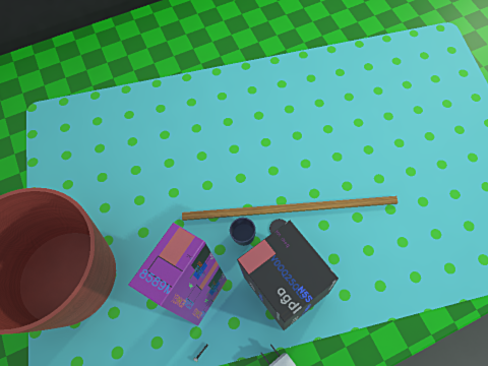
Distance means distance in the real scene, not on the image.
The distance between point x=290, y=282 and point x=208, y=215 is 16.0cm.
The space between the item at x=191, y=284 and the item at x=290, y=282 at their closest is 1.9cm.
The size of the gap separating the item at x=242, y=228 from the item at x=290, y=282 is 2.6cm.
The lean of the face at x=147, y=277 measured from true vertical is 90°.
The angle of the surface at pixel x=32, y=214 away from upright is 8°.
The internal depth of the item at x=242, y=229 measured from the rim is 1.7cm.
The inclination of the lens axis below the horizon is 66°.
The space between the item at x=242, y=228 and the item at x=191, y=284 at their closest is 3.9cm.
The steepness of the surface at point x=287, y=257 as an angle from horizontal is 0°.
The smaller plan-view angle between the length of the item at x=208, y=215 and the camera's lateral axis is 3°.
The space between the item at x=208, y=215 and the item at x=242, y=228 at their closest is 1.1cm.
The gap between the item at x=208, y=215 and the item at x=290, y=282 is 3.9cm.
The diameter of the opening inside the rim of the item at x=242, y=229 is 2.7cm.
